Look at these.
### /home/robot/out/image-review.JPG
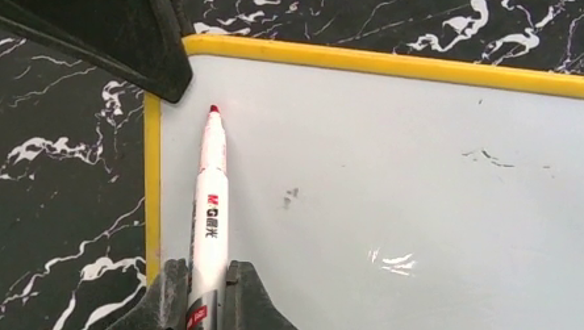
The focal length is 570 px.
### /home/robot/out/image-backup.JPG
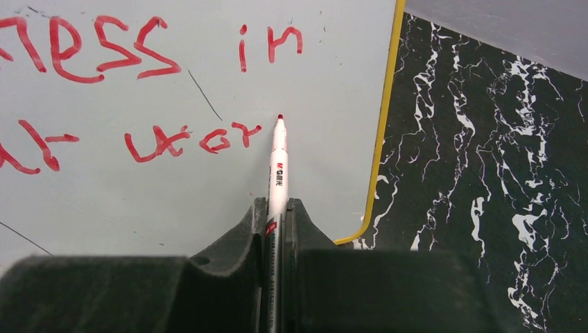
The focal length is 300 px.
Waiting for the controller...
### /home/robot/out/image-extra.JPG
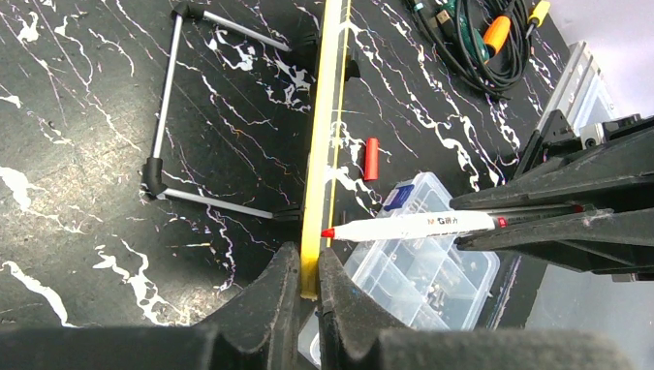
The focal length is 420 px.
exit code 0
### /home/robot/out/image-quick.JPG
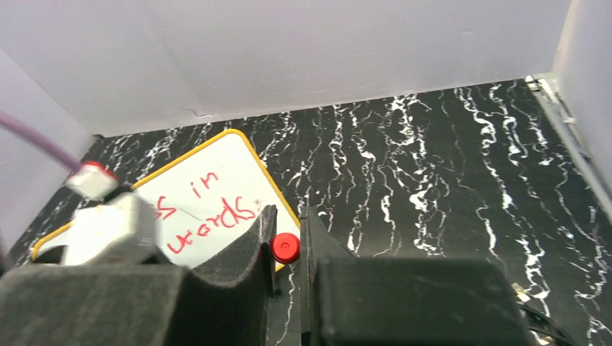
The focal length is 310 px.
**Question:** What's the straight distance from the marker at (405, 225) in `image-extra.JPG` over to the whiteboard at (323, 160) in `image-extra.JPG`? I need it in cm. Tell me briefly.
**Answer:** Around 4.4 centimeters.

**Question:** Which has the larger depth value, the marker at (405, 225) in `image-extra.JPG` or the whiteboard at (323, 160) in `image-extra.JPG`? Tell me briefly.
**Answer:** the marker

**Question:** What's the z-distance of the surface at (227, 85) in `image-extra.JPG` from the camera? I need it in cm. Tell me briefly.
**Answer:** Looks like 33.8 centimeters.

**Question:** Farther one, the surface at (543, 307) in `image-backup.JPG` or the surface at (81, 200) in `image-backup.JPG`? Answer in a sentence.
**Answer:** I'd go with the surface at (543, 307) in `image-backup.JPG`.

